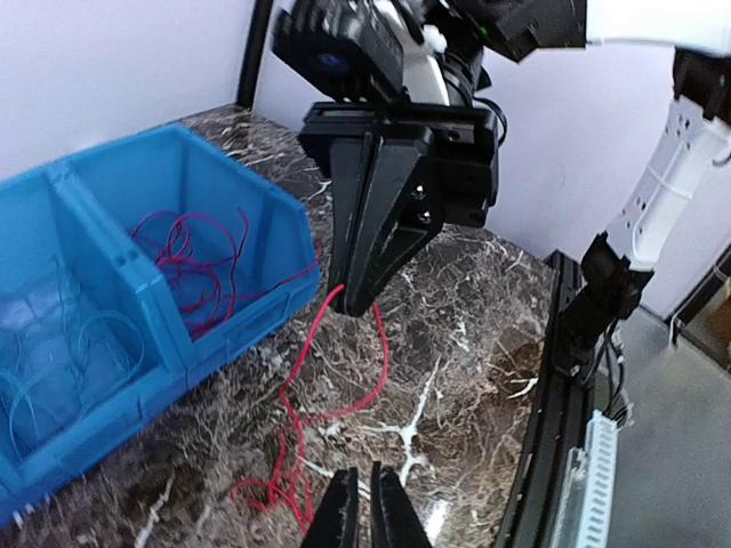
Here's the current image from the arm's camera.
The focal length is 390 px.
What's the camera's distance to pixel column 242, row 65?
~0.745 m

What's the camera's distance to pixel column 182, row 504?
~0.227 m

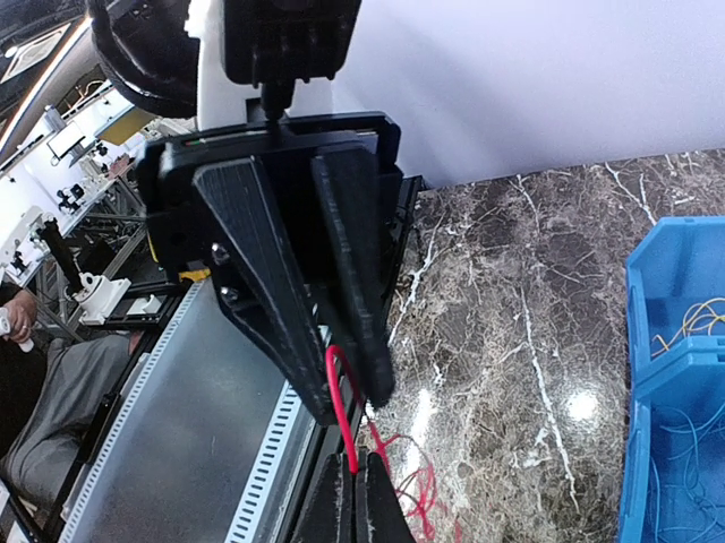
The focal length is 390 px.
What's the camera's distance to pixel column 573, row 328?
~0.388 m

What's the camera's distance to pixel column 487, row 421?
~0.362 m

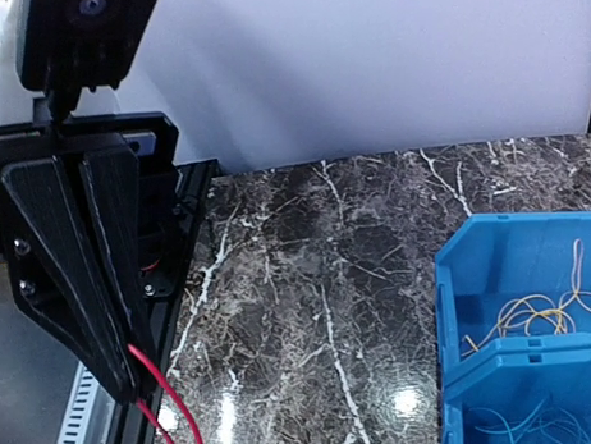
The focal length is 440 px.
What's the camera's distance to pixel column 67, row 53?
~0.105 m

What's the camera's distance to pixel column 384, row 306?
~0.482 m

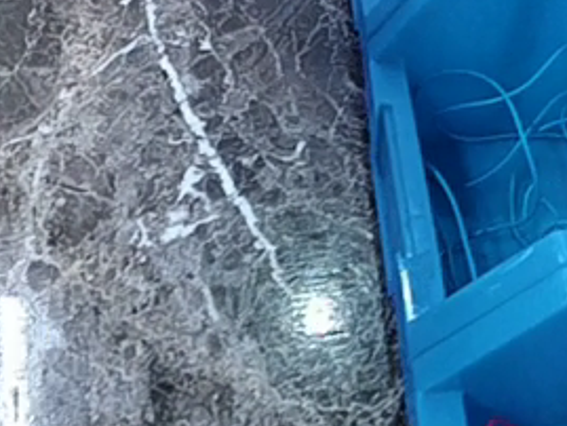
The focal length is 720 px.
What's the camera's distance to pixel column 264, row 165?
~0.349 m

What's the camera's distance to pixel column 275, row 110?
~0.370 m

